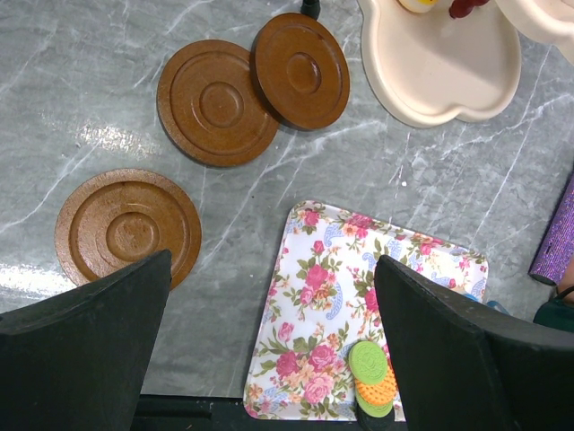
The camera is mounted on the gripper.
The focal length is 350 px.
- How far away along the pointing direction is the tray near (321, 309) from the gripper fingertips? In cm, please. A rough figure will do. Answer in a sentence.
- The remaining forward travel before the fingers are even with the tray near (321, 309) is 8 centimeters.
- Which side would I find the tray near (321, 309) on relative to my fingers, left or right? Answer in a sentence.
- Relative to the gripper, the tray near (321, 309) is on the right.
